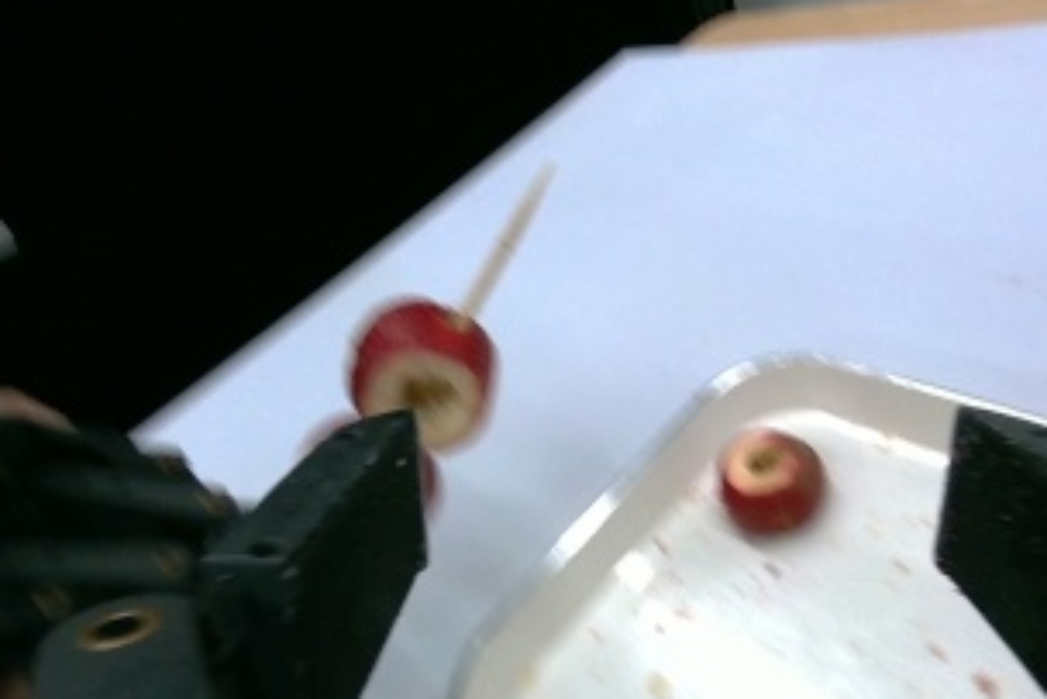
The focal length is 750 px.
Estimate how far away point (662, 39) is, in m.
1.46
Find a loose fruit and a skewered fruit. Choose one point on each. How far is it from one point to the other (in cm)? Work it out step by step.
Loose fruit: at (773, 476), depth ≈ 19.8 cm
Skewered fruit: at (421, 366), depth ≈ 14.8 cm
Gap across the image ≈ 8.4 cm
Depth gap = 19.8 - 14.8 = 5.0 cm
Distance = √(gap across the image² + depth gap²) = √(8.4² + 5.0²) = 9.8 cm
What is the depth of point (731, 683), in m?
0.18
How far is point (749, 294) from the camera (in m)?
0.30
